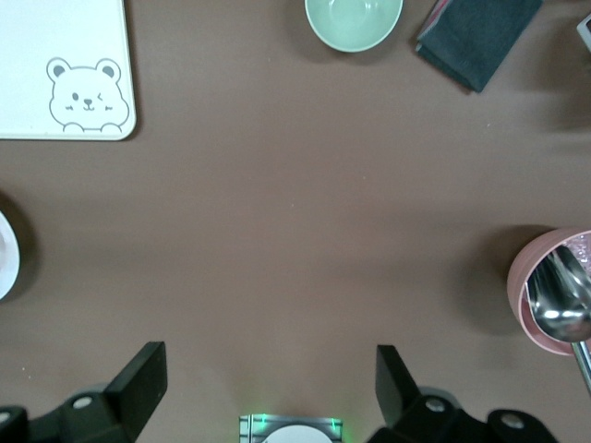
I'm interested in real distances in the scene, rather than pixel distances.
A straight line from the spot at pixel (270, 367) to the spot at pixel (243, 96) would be 459 millimetres long.
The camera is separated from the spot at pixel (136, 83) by 509 millimetres.
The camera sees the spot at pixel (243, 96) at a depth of 513 millimetres.
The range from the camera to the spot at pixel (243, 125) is 524 millimetres.
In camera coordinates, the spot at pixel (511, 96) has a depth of 511 millimetres.
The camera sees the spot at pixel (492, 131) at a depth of 525 millimetres.
